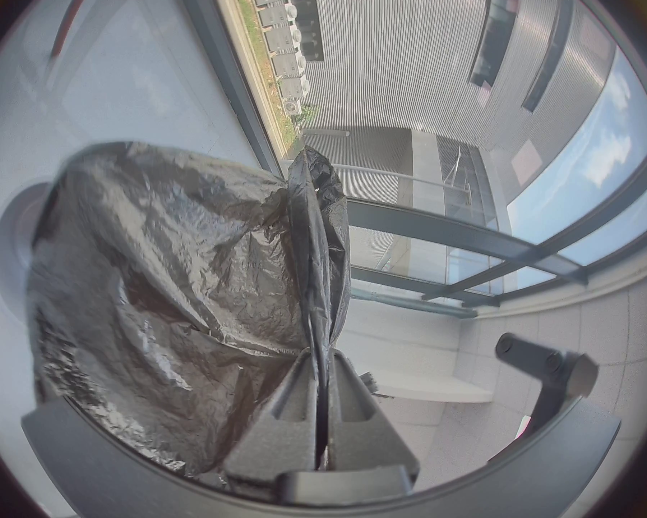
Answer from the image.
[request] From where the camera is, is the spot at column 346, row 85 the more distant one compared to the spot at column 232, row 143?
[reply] Nope.
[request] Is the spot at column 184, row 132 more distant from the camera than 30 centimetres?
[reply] Yep.
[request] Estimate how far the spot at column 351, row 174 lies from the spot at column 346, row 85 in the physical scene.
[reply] 49.4 centimetres.
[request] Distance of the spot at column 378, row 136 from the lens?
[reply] 70.8 centimetres.
